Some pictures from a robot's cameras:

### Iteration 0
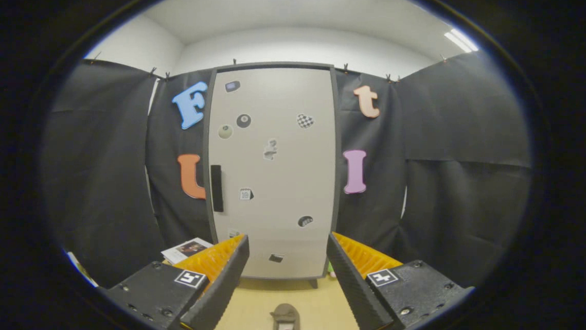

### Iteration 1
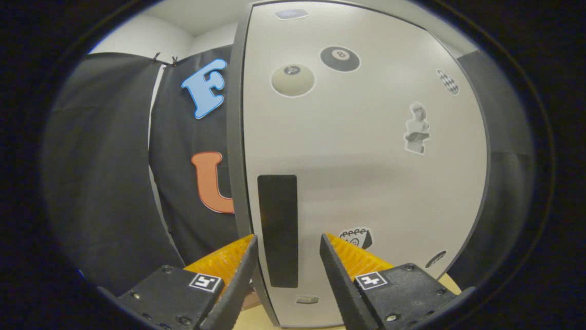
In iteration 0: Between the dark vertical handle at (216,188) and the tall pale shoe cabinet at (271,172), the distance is 23.0 cm.
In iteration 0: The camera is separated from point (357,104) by 136.3 cm.
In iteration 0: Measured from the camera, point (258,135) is 60.9 cm away.
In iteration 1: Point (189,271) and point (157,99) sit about 143.5 cm from each other.
